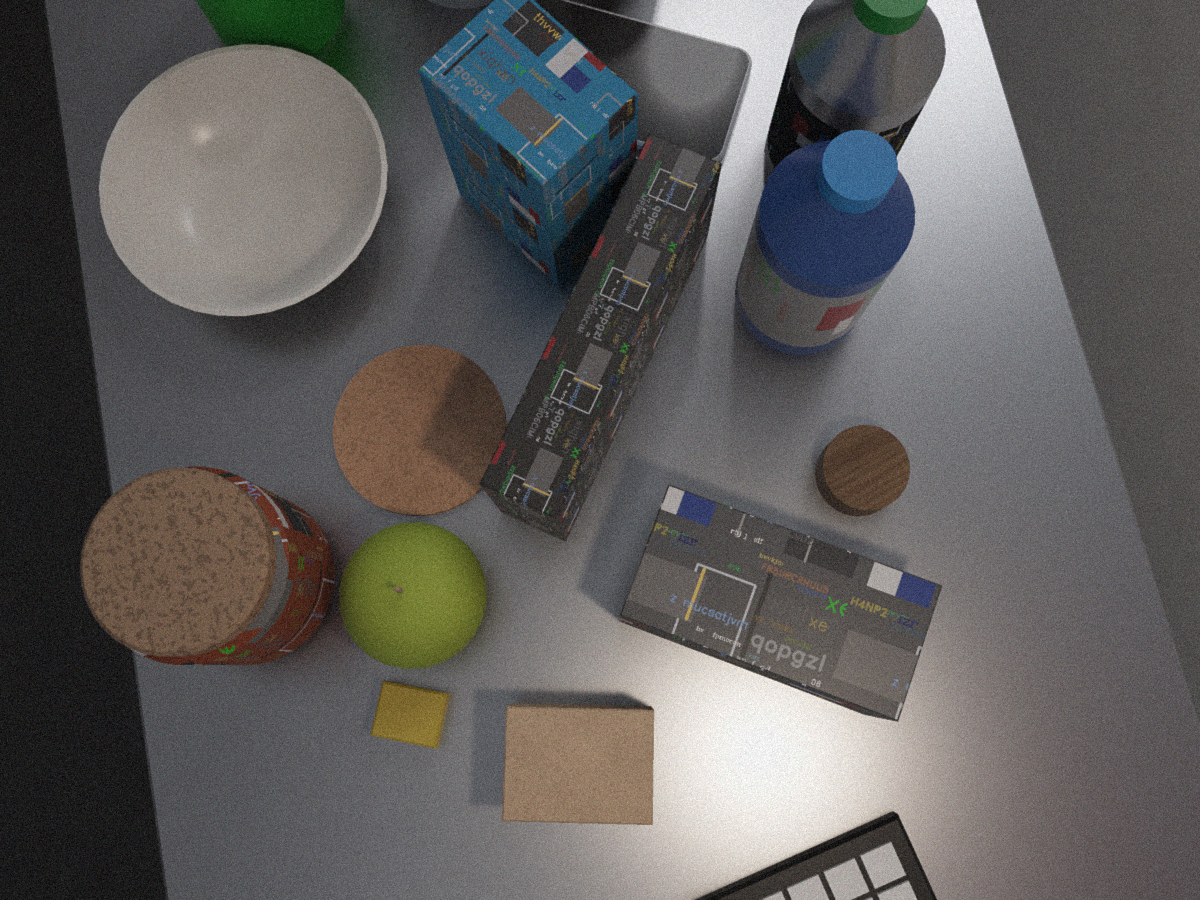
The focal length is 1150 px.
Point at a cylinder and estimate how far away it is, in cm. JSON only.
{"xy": [862, 470], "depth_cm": 56.9}
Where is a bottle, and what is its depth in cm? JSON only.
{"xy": [823, 242], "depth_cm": 48.2}
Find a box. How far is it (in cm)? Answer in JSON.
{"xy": [604, 339], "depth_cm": 50.9}
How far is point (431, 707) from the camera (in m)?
0.560
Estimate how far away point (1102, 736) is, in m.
0.566
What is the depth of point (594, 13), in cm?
63.5
